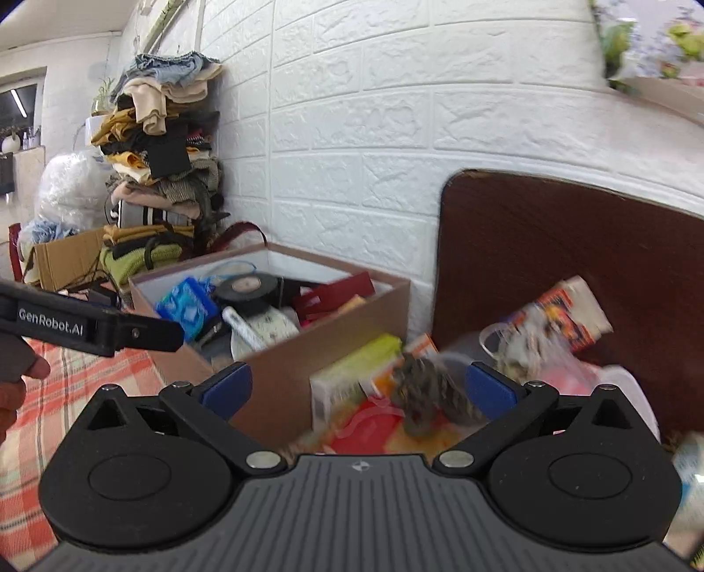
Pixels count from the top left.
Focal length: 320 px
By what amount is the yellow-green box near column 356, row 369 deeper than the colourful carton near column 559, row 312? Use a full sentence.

Relative to the colourful carton near column 559, row 312, the yellow-green box near column 356, row 369 is further back by 5.9 cm.

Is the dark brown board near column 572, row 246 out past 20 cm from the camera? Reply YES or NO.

YES

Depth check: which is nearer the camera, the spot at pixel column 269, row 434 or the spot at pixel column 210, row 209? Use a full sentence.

For the spot at pixel column 269, row 434 versus the spot at pixel column 210, row 209, closer to the camera is the spot at pixel column 269, row 434.

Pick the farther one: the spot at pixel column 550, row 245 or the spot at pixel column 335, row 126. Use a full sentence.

Checking the spot at pixel column 550, row 245 against the spot at pixel column 335, row 126, the farther from the camera turns out to be the spot at pixel column 335, row 126.

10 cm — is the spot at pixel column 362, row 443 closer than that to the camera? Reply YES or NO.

NO

